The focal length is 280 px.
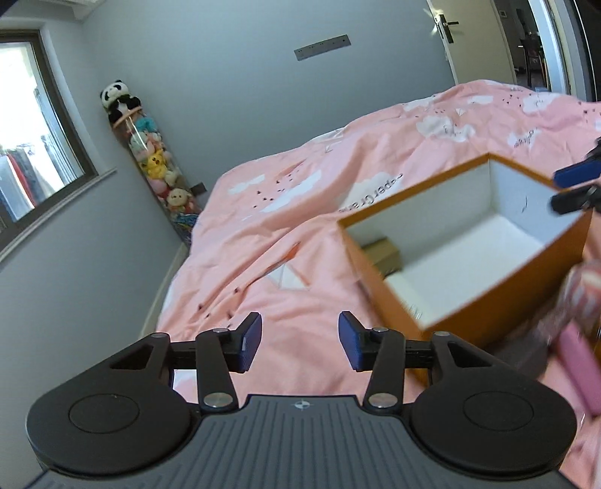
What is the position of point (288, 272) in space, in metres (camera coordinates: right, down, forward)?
(-0.020, 0.035, 0.449)

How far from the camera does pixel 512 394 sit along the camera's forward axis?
5.1cm

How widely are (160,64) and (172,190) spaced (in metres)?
1.014

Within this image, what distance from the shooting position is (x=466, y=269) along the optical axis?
359 mm

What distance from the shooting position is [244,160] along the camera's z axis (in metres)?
2.066

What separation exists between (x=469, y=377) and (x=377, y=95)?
7.314 ft

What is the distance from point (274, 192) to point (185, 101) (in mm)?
1520

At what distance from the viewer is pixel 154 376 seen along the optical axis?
0.065 metres

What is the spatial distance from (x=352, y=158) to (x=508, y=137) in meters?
0.490

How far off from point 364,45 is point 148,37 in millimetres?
1638

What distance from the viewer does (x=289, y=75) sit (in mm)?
1746

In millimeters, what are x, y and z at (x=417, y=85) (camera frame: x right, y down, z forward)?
(921, -1300, 1790)

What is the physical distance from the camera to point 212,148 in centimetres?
198.2

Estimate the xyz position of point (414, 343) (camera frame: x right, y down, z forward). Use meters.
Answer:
(0.041, 0.033, 0.092)

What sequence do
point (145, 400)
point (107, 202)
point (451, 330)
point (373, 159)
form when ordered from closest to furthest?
point (145, 400)
point (451, 330)
point (373, 159)
point (107, 202)

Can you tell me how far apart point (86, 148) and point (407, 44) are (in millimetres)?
2439

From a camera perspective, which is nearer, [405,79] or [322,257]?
[322,257]

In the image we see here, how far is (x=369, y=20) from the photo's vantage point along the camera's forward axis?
1.514m

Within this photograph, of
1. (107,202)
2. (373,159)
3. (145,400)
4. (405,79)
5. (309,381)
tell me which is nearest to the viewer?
(145,400)

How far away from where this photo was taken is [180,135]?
74.40 inches

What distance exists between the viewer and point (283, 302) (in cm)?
39.7

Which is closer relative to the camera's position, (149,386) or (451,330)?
(149,386)

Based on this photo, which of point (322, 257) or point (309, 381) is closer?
point (309, 381)
